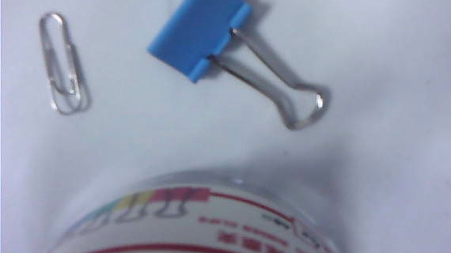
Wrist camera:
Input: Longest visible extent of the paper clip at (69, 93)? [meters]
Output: 0.023
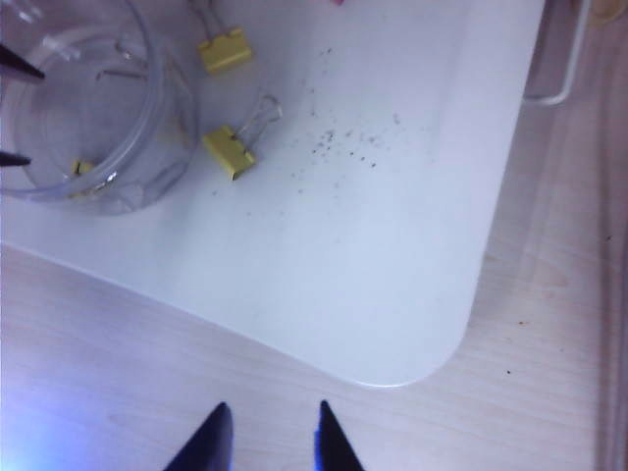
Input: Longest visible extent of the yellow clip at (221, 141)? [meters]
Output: 0.026
